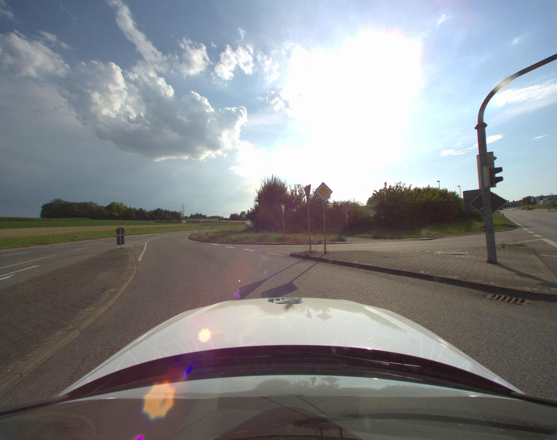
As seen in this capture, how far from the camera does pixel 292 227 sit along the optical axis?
2765cm

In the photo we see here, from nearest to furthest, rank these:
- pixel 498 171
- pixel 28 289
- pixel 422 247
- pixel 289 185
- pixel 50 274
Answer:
1. pixel 28 289
2. pixel 498 171
3. pixel 50 274
4. pixel 422 247
5. pixel 289 185

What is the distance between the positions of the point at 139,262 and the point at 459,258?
13.3m

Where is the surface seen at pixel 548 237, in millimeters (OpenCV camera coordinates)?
(14288, 1011, 11193)

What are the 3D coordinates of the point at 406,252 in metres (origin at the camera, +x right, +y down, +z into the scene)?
(5.36, 1.43, 9.04)

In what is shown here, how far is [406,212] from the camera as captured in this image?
23.0 m

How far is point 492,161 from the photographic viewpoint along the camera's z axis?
258 inches

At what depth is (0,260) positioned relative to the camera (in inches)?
552

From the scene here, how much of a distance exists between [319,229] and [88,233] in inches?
1859

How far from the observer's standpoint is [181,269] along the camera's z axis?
308 inches

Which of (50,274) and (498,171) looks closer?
(498,171)

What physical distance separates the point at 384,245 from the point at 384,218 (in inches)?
516

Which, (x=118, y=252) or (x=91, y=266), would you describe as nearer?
(x=91, y=266)

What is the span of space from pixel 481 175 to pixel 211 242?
19.9m

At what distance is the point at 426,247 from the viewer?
10.3m

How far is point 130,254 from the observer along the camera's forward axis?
41.6 ft

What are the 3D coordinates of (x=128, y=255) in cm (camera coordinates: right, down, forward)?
(-932, 217, 1264)

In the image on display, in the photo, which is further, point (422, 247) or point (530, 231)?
point (530, 231)

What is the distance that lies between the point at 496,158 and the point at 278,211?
25.1 metres

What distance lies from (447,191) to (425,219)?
4.75m

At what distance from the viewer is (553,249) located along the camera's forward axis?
25.4 ft

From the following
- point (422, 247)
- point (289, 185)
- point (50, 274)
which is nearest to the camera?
point (50, 274)

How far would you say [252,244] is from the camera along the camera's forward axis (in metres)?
17.2
